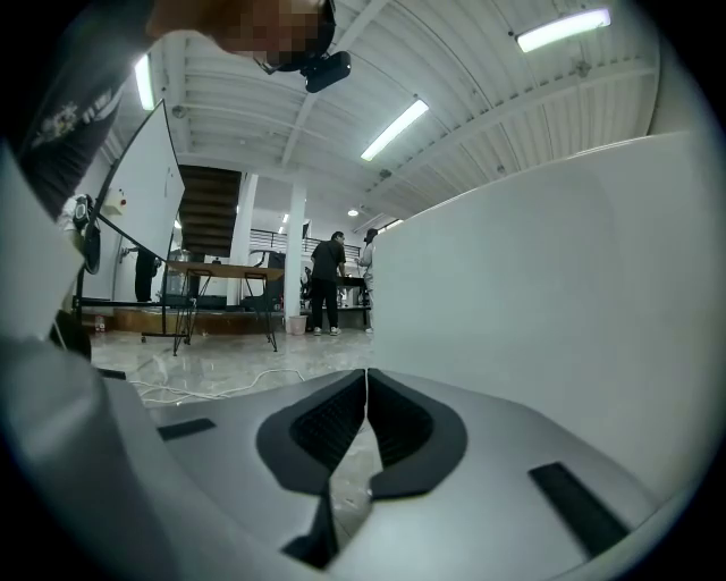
What's the camera depth reading for the point at [404, 203]?
[A] 4.08 m [B] 2.01 m
A
Along the viewing direction, how far away is the table seen at [221, 270]?
[A] 2.64 m [B] 5.54 m [C] 1.26 m [D] 0.60 m
C
What's the distance from my viewpoint to the point at [402, 278]?
[A] 0.27 m [B] 0.39 m
A
Let me know the depth of the point at [327, 159].
[A] 2.63 m [B] 1.35 m
A
